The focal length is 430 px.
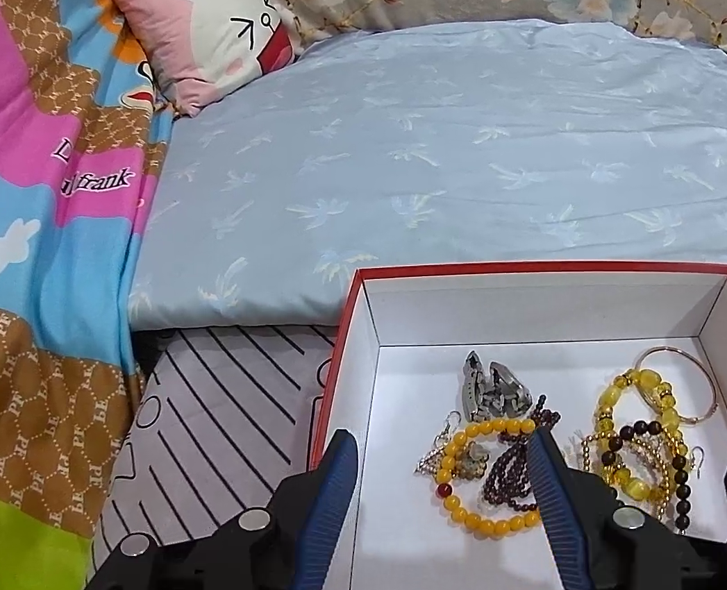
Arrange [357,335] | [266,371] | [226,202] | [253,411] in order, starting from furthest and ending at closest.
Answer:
[226,202]
[266,371]
[253,411]
[357,335]

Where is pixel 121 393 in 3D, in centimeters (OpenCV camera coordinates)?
(-19.2, 7.1, 28.9)

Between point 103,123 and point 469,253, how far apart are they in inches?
20.38

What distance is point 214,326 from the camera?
0.980 feet

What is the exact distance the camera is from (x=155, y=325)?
305 millimetres

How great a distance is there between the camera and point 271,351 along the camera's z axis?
28.7cm

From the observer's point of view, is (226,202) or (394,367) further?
(226,202)

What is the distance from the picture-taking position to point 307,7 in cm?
81.0

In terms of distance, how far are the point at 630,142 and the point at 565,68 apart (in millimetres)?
314

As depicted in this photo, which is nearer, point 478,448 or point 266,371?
point 478,448

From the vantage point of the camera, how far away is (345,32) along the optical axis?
84.9cm

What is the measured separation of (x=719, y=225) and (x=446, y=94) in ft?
1.228

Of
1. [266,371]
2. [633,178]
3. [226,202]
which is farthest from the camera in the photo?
[226,202]

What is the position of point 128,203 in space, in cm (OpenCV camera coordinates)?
(-23.3, -9.1, 36.8)

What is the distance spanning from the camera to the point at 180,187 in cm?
43.0

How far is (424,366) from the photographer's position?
25.6 cm

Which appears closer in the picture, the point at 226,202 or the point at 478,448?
the point at 478,448

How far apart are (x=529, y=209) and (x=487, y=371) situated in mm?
134

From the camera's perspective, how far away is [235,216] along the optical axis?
1.164 ft

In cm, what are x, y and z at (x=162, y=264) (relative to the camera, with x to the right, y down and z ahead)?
(-16.8, -2.7, 32.8)

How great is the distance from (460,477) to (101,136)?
556mm

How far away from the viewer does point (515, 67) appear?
59.0cm

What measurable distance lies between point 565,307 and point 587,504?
176mm
